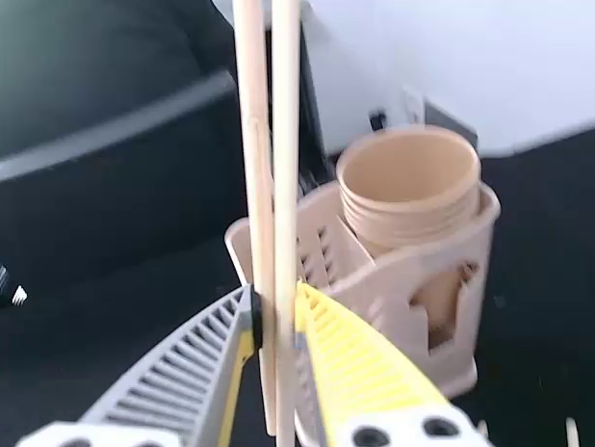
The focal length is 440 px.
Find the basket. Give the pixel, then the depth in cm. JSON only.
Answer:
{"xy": [417, 284], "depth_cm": 25.1}

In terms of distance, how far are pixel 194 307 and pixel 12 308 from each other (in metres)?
0.221

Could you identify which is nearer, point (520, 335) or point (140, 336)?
point (520, 335)

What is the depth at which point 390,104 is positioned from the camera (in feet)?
6.206

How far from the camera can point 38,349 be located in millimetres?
435

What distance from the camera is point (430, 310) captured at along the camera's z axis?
0.278 metres

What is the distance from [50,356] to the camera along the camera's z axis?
424 mm

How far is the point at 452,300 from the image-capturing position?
0.913 ft

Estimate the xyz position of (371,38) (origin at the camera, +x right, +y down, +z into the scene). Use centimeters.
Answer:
(30.5, -76.8, 181.9)

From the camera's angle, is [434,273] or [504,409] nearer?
[434,273]

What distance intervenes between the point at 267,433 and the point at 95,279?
0.943 feet

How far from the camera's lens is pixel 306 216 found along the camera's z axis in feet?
0.928

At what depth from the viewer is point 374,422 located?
0.075 meters

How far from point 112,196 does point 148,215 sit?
1.99 inches

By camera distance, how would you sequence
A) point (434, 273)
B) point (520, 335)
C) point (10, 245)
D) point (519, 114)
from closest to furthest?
point (434, 273)
point (520, 335)
point (10, 245)
point (519, 114)

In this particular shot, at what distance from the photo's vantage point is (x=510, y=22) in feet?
3.504

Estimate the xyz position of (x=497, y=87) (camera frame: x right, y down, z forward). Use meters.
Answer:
(0.542, -0.370, 1.199)

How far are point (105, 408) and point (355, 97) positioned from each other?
6.639ft

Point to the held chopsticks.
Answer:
(268, 187)
